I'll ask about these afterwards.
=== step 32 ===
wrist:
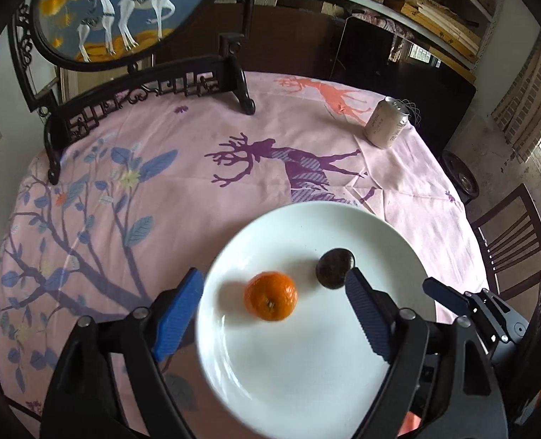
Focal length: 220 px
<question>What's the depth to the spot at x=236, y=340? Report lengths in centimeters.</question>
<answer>about 17.1 cm</answer>
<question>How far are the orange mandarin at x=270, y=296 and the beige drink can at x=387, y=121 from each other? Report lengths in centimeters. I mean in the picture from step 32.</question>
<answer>about 34.0 cm</answer>
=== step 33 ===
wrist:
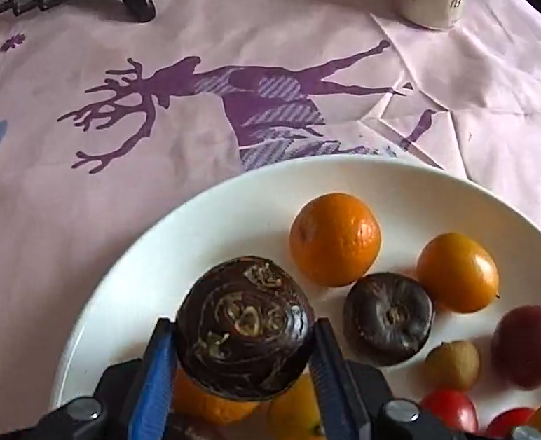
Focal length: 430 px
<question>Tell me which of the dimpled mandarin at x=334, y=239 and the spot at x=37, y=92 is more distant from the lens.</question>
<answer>the spot at x=37, y=92</answer>
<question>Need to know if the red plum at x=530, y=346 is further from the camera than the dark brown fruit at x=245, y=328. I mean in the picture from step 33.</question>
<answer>yes</answer>
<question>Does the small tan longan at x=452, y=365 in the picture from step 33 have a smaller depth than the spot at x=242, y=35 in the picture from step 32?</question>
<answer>yes</answer>
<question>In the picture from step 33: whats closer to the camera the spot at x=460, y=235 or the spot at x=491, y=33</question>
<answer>the spot at x=460, y=235</answer>
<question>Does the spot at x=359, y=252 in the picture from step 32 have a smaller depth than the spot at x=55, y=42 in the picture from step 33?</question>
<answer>yes</answer>
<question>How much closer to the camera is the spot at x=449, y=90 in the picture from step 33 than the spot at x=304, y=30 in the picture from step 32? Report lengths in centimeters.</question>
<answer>39.2 cm</answer>
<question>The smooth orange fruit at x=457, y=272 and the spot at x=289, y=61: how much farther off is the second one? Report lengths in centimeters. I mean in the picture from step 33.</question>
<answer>about 11.9 cm</answer>
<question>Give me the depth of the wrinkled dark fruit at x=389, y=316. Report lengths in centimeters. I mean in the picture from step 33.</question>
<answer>about 17.0 cm</answer>
